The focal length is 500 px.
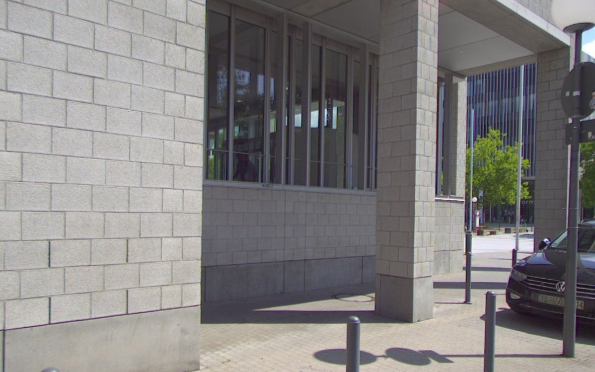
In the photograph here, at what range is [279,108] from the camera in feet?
28.4

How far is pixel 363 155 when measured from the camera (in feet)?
33.3

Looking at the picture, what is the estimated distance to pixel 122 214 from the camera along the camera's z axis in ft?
13.0

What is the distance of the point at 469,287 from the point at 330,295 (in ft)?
10.7

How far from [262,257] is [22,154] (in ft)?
16.8

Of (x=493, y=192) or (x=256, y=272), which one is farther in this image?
(x=493, y=192)

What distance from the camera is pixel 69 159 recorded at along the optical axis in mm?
3672

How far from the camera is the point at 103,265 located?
382 cm

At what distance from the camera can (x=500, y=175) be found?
51943 millimetres

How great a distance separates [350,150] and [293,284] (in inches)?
125

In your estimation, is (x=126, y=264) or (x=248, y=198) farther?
(x=248, y=198)

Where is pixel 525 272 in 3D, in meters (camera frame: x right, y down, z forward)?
(3.23, 1.19, 7.20)

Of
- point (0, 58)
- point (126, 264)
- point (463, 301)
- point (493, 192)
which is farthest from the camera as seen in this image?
point (493, 192)

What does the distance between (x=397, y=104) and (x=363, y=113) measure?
125 inches

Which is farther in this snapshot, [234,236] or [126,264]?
[234,236]

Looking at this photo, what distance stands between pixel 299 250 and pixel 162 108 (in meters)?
5.07

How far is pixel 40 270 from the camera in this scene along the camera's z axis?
3.49m

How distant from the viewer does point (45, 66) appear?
3.59 metres

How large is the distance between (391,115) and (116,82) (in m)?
4.17

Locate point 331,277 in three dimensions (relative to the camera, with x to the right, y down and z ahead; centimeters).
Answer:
(64, 166, 936)

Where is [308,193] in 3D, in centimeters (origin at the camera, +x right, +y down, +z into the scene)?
(19, 13, 901)

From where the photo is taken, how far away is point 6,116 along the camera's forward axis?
134 inches

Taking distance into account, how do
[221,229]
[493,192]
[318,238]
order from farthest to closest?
[493,192]
[318,238]
[221,229]
